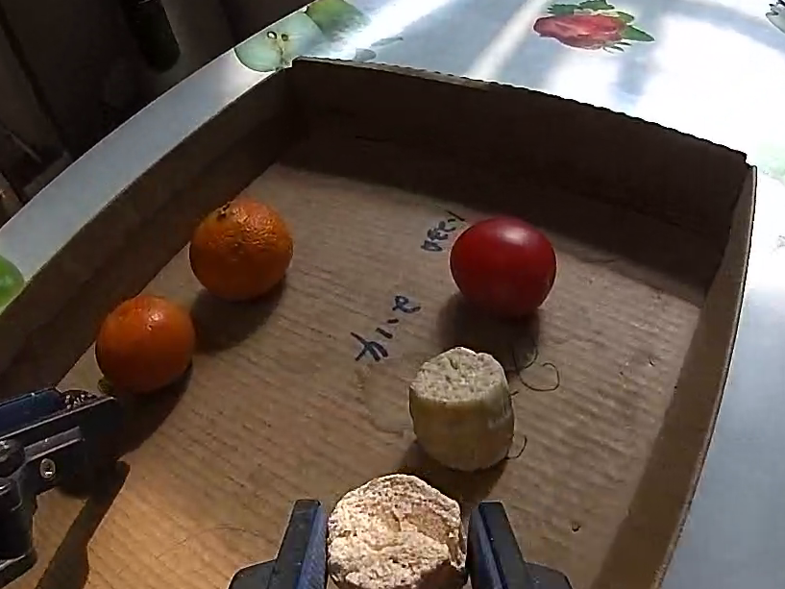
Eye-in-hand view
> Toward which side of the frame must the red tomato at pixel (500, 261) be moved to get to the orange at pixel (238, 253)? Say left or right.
left
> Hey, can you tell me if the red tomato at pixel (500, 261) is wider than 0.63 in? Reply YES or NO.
YES.
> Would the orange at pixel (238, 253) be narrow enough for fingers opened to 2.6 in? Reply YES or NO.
YES.
